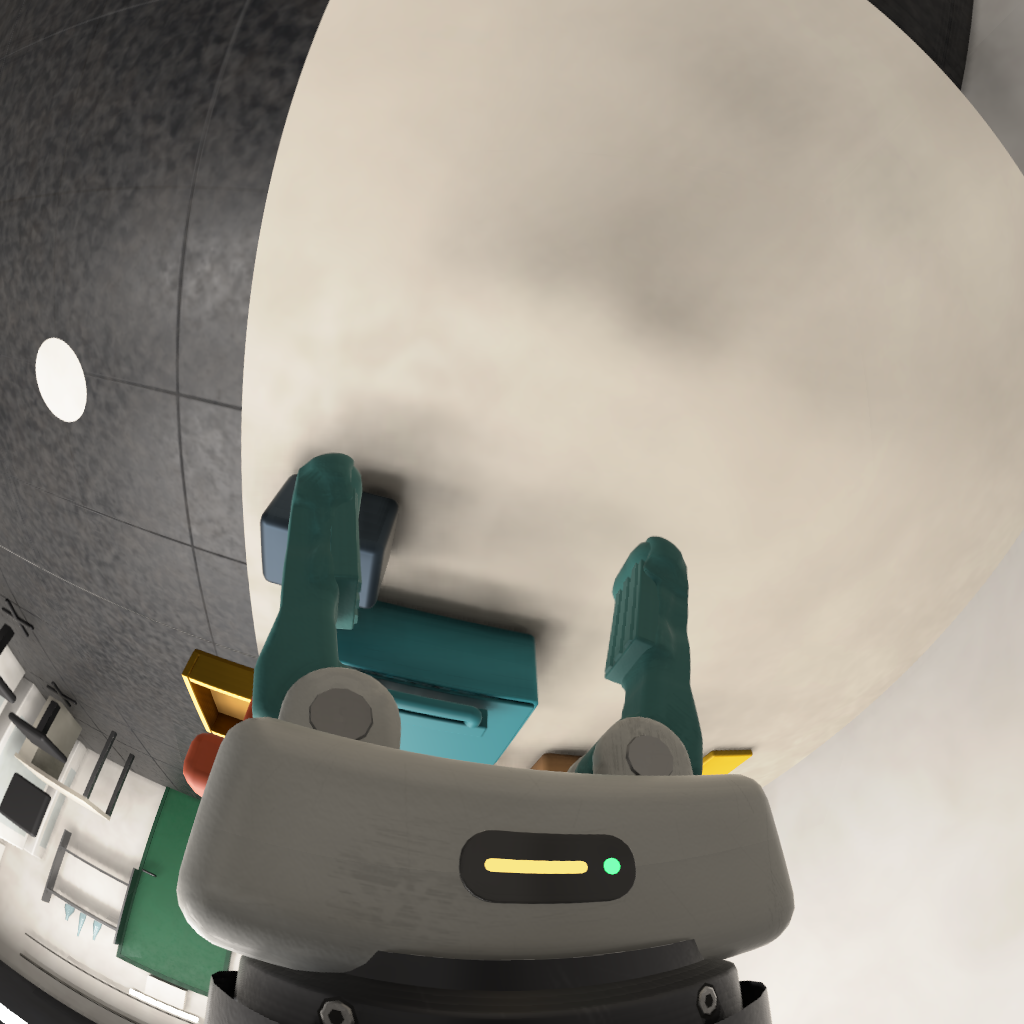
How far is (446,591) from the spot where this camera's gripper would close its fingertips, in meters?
0.195

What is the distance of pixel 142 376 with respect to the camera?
3.399ft

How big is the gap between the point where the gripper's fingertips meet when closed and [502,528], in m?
0.154

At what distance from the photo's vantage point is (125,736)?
2.626 metres

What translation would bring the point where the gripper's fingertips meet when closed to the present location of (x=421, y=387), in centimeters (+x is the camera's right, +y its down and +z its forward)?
(-4.2, -6.8, 10.3)

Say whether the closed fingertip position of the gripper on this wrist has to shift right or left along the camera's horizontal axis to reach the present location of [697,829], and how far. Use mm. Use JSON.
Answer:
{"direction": "right", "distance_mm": 26}

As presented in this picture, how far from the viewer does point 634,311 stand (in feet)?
0.668

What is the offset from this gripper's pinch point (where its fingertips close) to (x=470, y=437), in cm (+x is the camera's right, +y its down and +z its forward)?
(-1.8, -4.4, 12.0)

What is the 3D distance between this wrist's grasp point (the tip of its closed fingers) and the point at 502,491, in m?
0.140

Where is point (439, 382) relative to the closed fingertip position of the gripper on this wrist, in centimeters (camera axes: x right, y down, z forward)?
(-3.3, -7.0, 10.2)

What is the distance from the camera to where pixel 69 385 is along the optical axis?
3.334 ft

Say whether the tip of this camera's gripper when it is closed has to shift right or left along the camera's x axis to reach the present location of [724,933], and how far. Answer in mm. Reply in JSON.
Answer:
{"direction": "right", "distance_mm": 28}

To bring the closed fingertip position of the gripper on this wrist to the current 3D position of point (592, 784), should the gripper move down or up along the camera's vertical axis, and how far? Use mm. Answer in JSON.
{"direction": "down", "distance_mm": 28}

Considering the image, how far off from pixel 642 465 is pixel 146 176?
1.425 metres

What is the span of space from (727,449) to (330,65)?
293 millimetres

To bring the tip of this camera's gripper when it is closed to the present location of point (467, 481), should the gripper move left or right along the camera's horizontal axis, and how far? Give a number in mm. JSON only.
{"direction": "left", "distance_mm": 21}

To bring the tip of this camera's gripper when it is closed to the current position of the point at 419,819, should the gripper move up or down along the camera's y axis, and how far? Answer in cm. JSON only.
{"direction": "down", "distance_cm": 2.6}

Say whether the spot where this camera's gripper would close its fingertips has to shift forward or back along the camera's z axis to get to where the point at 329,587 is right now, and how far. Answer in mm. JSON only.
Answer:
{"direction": "back", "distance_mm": 44}

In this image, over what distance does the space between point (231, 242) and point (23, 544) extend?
210.8cm

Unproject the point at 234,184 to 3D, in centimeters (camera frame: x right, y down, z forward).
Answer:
(-67.3, -79.4, 77.4)
